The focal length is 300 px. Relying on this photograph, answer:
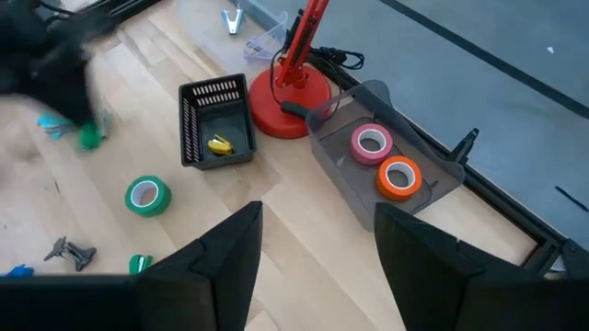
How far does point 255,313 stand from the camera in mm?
394

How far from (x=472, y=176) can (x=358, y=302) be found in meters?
0.249

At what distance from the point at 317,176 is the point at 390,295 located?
19.8 cm

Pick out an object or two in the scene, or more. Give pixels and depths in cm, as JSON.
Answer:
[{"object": "black basket", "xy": [213, 124], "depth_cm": 52.9}]

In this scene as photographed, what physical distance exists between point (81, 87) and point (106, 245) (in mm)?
246

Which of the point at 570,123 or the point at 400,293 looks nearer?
the point at 400,293

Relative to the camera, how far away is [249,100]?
1.596 feet

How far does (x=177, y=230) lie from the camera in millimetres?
450

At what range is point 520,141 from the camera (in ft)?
4.654

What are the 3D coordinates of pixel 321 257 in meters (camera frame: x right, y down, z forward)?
(0.040, 0.132, 0.421)

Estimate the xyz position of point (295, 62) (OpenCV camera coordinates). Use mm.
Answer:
(4, -156, 455)

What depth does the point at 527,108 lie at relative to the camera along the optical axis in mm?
1496

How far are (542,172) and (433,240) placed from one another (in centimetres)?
168.2

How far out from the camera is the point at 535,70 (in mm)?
1594

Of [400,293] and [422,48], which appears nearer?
[400,293]

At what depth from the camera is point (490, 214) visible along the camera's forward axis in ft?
1.417

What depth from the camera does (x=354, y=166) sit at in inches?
18.75
